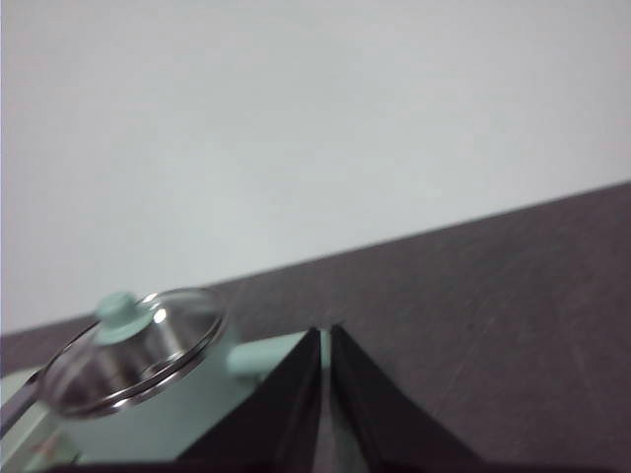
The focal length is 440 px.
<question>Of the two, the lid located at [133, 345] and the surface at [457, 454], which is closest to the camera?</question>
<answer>The surface at [457, 454]</answer>
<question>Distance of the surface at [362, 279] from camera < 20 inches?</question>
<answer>No</answer>
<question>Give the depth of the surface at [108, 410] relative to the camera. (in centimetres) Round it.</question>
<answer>31 centimetres</answer>
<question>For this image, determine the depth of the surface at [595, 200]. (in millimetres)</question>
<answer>680 millimetres</answer>
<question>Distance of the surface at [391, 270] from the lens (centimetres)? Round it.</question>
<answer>67 centimetres</answer>
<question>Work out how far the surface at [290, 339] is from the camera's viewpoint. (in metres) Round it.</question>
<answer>0.36 metres</answer>
